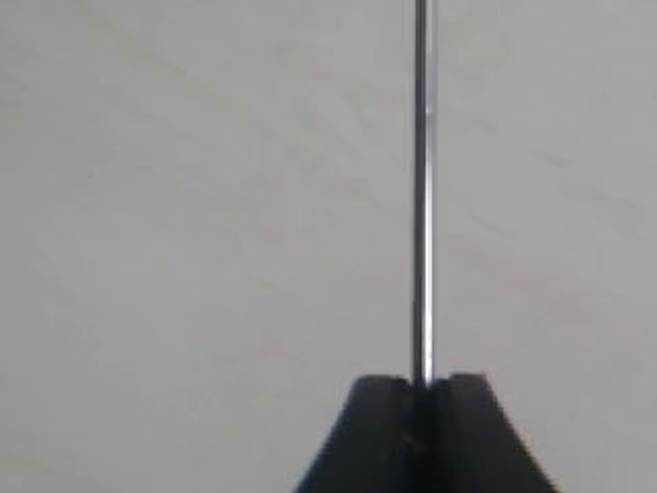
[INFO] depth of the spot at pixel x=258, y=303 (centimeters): 28.1
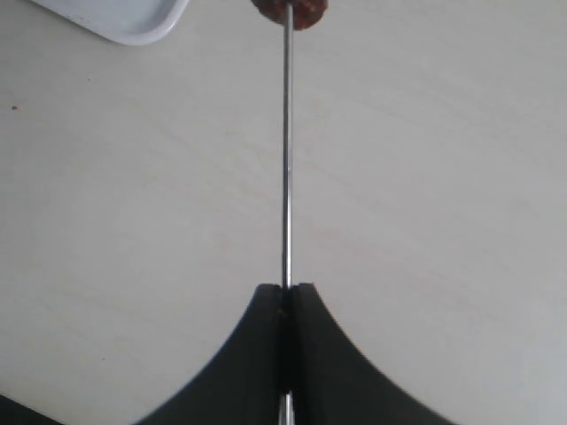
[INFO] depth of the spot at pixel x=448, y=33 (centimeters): 28.7
